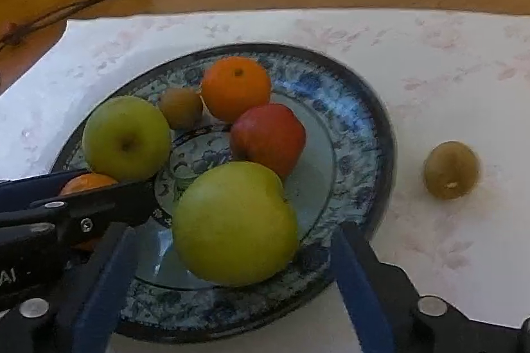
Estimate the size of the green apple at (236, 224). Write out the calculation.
Actual span ≈ 4.2 cm
Endpoints: (174, 248), (289, 205)
Span in pixels = √((289 − 174)² + (248 − 205)²) = 123 px
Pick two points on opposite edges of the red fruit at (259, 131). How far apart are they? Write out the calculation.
Actual span ≈ 3.1 cm
Endpoints: (236, 121), (302, 150)
Span in pixels = √((302 − 236)² + (150 − 121)²) = 72 px
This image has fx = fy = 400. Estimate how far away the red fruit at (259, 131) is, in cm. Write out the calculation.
Distance = focal length × actual span / span in pixels = 400 × 3.1 / 72 = 17.2 cm
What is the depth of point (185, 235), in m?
0.13
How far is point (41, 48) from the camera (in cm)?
41.9
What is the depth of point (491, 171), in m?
0.15
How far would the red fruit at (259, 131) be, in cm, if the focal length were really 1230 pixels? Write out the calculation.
Distance = focal length × actual span / span in pixels = 1230 × 3.1 / 72 = 53.0 cm
